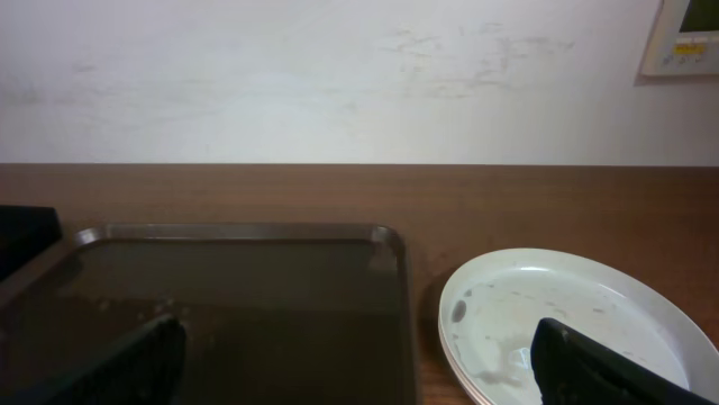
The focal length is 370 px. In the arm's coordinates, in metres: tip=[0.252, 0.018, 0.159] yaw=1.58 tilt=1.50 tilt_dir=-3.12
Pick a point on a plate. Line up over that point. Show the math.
Plate: at (518, 286)
Going straight down, the gripper lands: below the image
Offset right in the image: about 0.139 m
Offset up in the image: about 0.189 m
Image right, in the arm's axes = (cos(yaw), sin(yaw)) = (cos(1.58), sin(1.58)) = (-0.009, 1.000)
Image up, in the arm's axes = (-sin(yaw), cos(yaw)) = (-1.000, -0.009)
Move = offset right * image right + offset up * image up = 0.139 * (-0.009, 1.000) + 0.189 * (-1.000, -0.009) = (-0.190, 0.137) m
Target = tip + move = (0.252, 0.018) + (-0.190, 0.137) = (0.062, 0.155) m
Length of the move = sqrt((-0.190)^2 + 0.137^2) = 0.234 m
Lined up before moving (within 0.02 m)? 0.234 >= 0.02, so no
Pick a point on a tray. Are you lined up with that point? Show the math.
Tray: at (285, 293)
Going straight down, the gripper lands: below the image
Offset right in the image: about -0.078 m
Offset up in the image: about 0.201 m
Image right, in the arm's axes = (cos(yaw), sin(yaw)) = (cos(1.58), sin(1.58)) = (-0.009, 1.000)
Image up, in the arm's axes = (-sin(yaw), cos(yaw)) = (-1.000, -0.009)
Move = offset right * image right + offset up * image up = -0.078 * (-0.009, 1.000) + 0.201 * (-1.000, -0.009) = (-0.200, -0.080) m
Target = tip + move = (0.252, 0.018) + (-0.200, -0.080) = (0.052, -0.062) m
Length of the move = sqrt((-0.200)^2 + (-0.080)^2) = 0.215 m
Lined up (within 0.02 m)? 0.215 >= 0.02, so no
